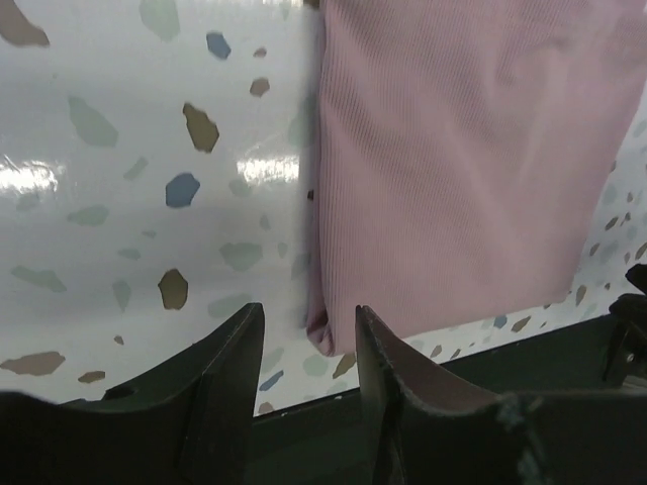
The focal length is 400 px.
Question: Please say distance from gripper finger tip until the pink cloth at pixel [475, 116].
Answer: 5.4 inches

